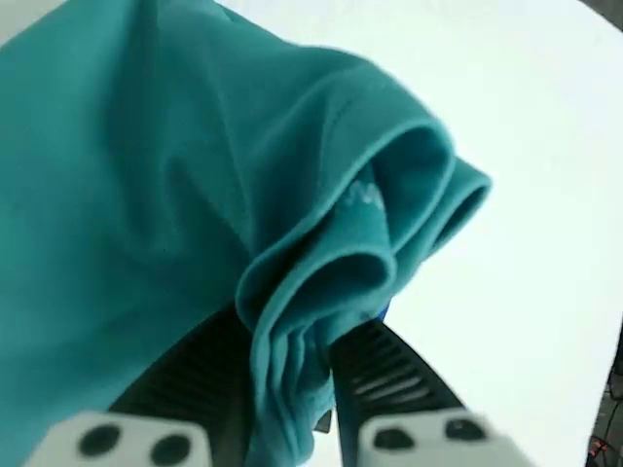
Is point 118,419 set back farther from the camera than point 360,35? (Y/N)
Answer: N
Distance of point 607,72 from the lens?
Answer: About 34.0 centimetres
Estimate the true distance between point 437,57 and point 118,419.
Answer: About 27.5 centimetres
Determine whether point 428,65 or point 575,197 is closer to the camera.
Answer: Point 428,65
Range to point 408,68?
Answer: About 27.6 centimetres
How far does point 437,57 lie from the point of view of this shot?
Answer: About 28.3 centimetres
